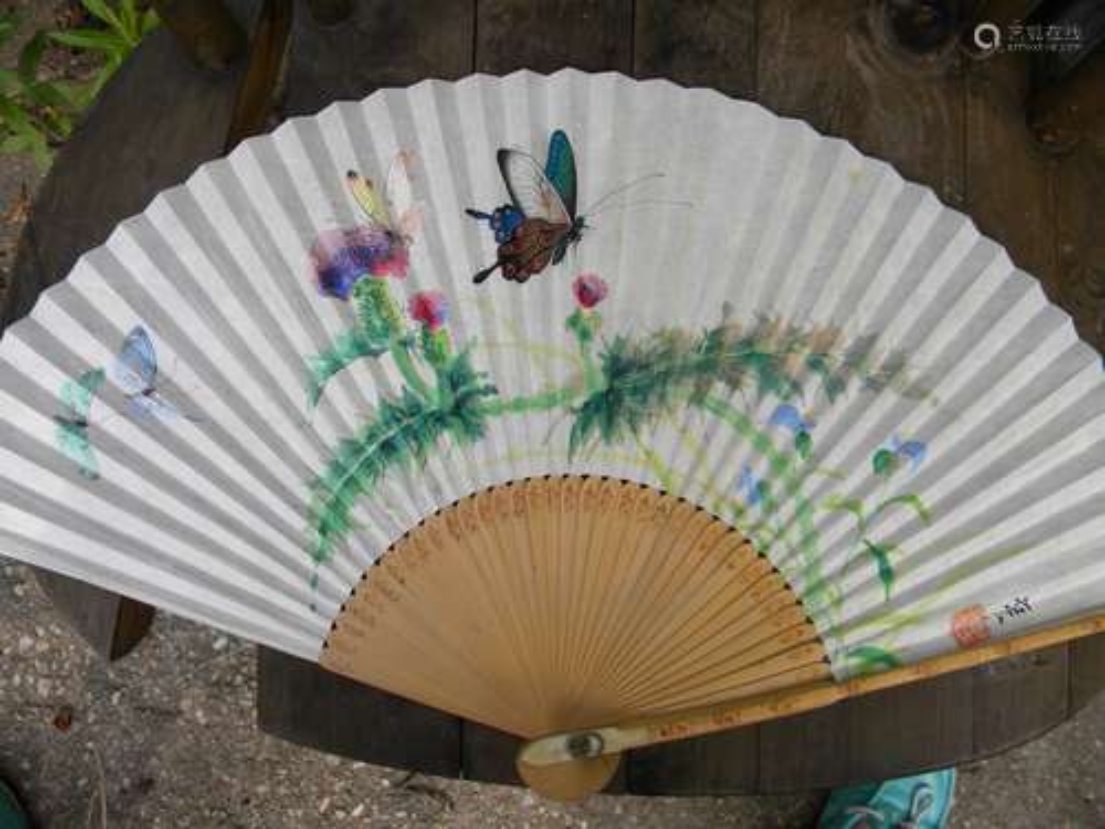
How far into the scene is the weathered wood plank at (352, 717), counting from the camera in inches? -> 30.9 in.
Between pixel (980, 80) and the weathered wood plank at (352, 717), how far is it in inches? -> 16.5 in.
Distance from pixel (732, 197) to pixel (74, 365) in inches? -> 10.9 in.
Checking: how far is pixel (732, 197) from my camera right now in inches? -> 26.9 in.
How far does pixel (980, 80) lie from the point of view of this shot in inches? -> 31.0 in.
